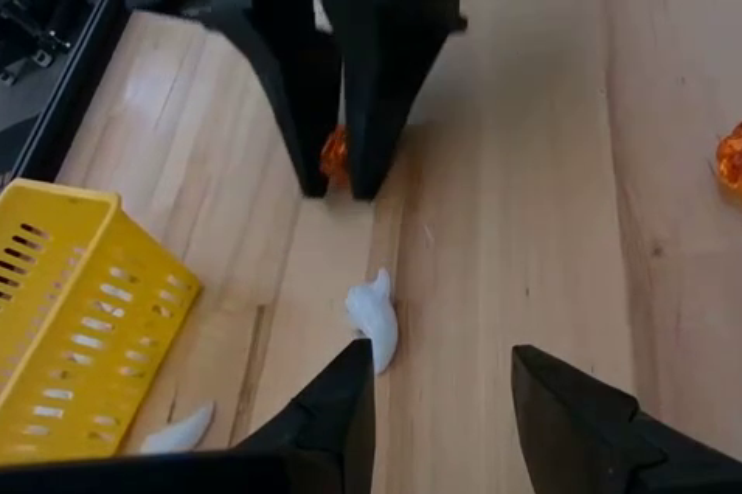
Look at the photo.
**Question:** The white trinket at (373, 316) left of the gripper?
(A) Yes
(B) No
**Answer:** A

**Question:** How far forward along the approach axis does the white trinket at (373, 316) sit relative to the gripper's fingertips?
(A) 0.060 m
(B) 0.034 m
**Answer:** A

